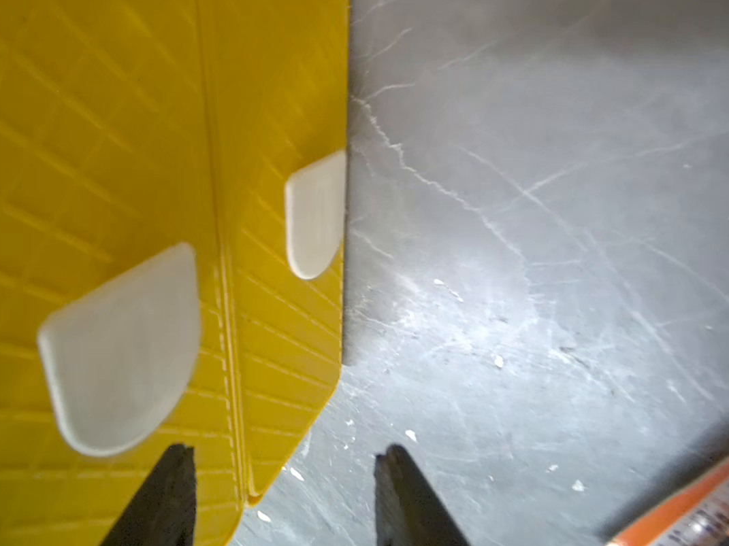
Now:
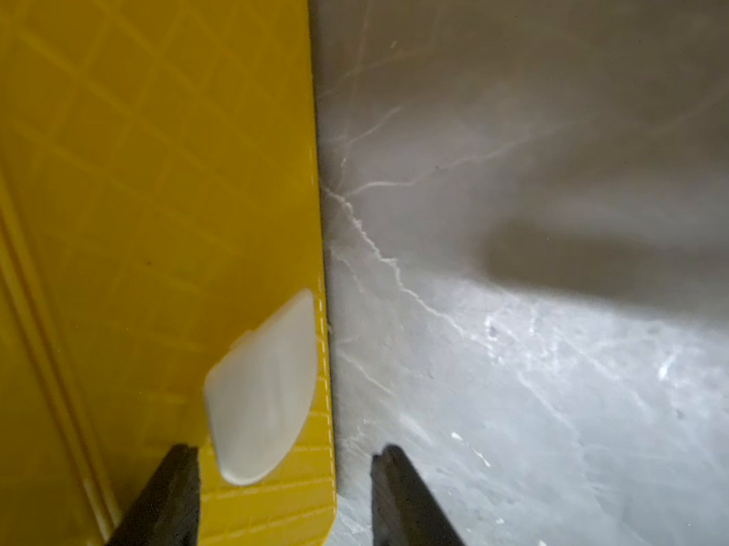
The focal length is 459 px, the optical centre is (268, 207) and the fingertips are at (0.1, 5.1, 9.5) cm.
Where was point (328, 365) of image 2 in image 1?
[343, 242]
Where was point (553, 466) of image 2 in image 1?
[507, 289]
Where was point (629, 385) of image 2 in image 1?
[554, 211]
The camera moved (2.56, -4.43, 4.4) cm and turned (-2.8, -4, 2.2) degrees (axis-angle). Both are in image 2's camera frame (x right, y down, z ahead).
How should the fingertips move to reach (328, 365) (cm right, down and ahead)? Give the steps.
Same point in image 1: (343, 242)
Lens distortion: small
Corrected for the turn = (343, 242) rotated by (2.8, 4, -2.2) degrees = (377, 216)
Parallax in y = 216 - 365 = -149 px
Pixels from centre = 216 - 207 = 9 px
Depth = (focal length · move down - pixels from centre · move ahead) / parallax = (459 · (-4.43) - 9 · 4.4) / (-149) = (-2033.37 - 39.6) / (-149) = -2072.97 / (-149) = 13.9 cm
Right of the camera ≈ 1.8 cm
Down from the camera ≈ 4.5 cm
From the fingertips = (right, down, depth) - fingertips = (1.8, 4.5, 13.9) - (0.1, 5.1, 9.5) = (1.7, -0.6, 4.4) cm
Between the fingers? no
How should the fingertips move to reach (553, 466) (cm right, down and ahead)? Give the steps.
Same point in image 1: (507, 289)
Lens distortion: small
Corrected for the turn = (507, 289) rotated by (2.8, 4, -2.2) degrees = (550, 259)
Parallax in y = 259 - 466 = -207 px
Pixels from centre = 259 - 207 = 52 px
Depth = (focal length · move down - pixels from centre · move ahead) / parallax = (459 · (-4.43) - 52 · 4.4) / (-207) = (-2033.37 - 228.8) / (-207) = -2262.17 / (-207) = 10.9 cm
Right of the camera ≈ 6.8 cm
Down from the camera ≈ 5.7 cm
From the fingertips = (right, down, depth) - fingertips = (6.8, 5.7, 10.9) - (0.1, 5.1, 9.5) = (6.7, 0.6, 1.4) cm
Between the fingers? no
